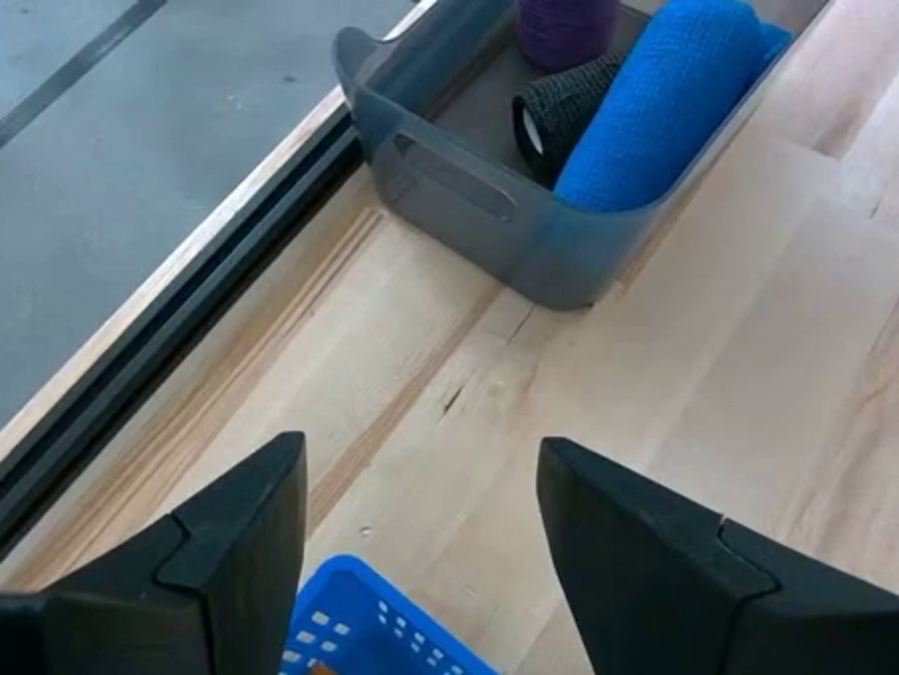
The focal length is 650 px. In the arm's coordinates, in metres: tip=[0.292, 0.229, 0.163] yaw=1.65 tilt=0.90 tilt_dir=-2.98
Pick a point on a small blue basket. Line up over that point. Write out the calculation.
Small blue basket: at (362, 632)
Spot straight below the gripper: (436, 624)
Error right in the image ≈ -0.025 m
Error up in the image ≈ -0.005 m
Image right, in the arm's axes = (cos(yaw), sin(yaw)) = (cos(1.65), sin(1.65)) = (-0.079, 0.997)
Image up, in the arm's axes = (-sin(yaw), cos(yaw)) = (-0.997, -0.079)
Move = error right × image right + error up × image up = -0.025 × (-0.079, 0.997) + (-0.005) × (-0.997, -0.079) = (0.007, -0.025) m
New position = tip + move = (0.292, 0.229) + (0.007, -0.025) = (0.299, 0.204) m
Length of the move = √(0.007² + (-0.025)²) = 0.026 m
Already lined up (within 0.02 m)? 0.026 ≥ 0.02, so no
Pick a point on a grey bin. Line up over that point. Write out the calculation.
Grey bin: at (445, 72)
Spot straight below the gripper: (436, 624)
Error right in the image ≈ 0.020 m
Error up in the image ≈ 0.256 m
Image right, in the arm's axes = (cos(yaw), sin(yaw)) = (cos(1.65), sin(1.65)) = (-0.079, 0.997)
Image up, in the arm's axes = (-sin(yaw), cos(yaw)) = (-0.997, -0.079)
Move = error right × image right + error up × image up = 0.020 × (-0.079, 0.997) + 0.256 × (-0.997, -0.079) = (-0.257, 0.000) m
New position = tip + move = (0.292, 0.229) + (-0.257, 0.000) = (0.035, 0.229) m
Length of the move = √((-0.257)² + 0.000²) = 0.257 m
Already lined up (within 0.02 m)? 0.257 ≥ 0.02, so no
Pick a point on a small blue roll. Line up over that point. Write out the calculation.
Small blue roll: at (705, 50)
Spot straight below the gripper: (436, 624)
Error right in the image ≈ 0.111 m
Error up in the image ≈ 0.180 m
Image right, in the arm's axes = (cos(yaw), sin(yaw)) = (cos(1.65), sin(1.65)) = (-0.079, 0.997)
Image up, in the arm's axes = (-sin(yaw), cos(yaw)) = (-0.997, -0.079)
Move = error right × image right + error up × image up = 0.111 × (-0.079, 0.997) + 0.180 × (-0.997, -0.079) = (-0.188, 0.096) m
New position = tip + move = (0.292, 0.229) + (-0.188, 0.096) = (0.104, 0.325) m
Length of the move = √((-0.188)² + 0.096²) = 0.211 m
Already lined up (within 0.02 m)? 0.211 ≥ 0.02, so no
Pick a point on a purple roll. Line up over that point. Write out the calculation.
Purple roll: at (554, 46)
Spot straight below the gripper: (436, 624)
Error right in the image ≈ 0.073 m
Error up in the image ≈ 0.255 m
Image right, in the arm's axes = (cos(yaw), sin(yaw)) = (cos(1.65), sin(1.65)) = (-0.079, 0.997)
Image up, in the arm's axes = (-sin(yaw), cos(yaw)) = (-0.997, -0.079)
Move = error right × image right + error up × image up = 0.073 × (-0.079, 0.997) + 0.255 × (-0.997, -0.079) = (-0.260, 0.053) m
New position = tip + move = (0.292, 0.229) + (-0.260, 0.053) = (0.032, 0.282) m
Length of the move = √((-0.260)² + 0.053²) = 0.265 m
Already lined up (within 0.02 m)? 0.265 ≥ 0.02, so no
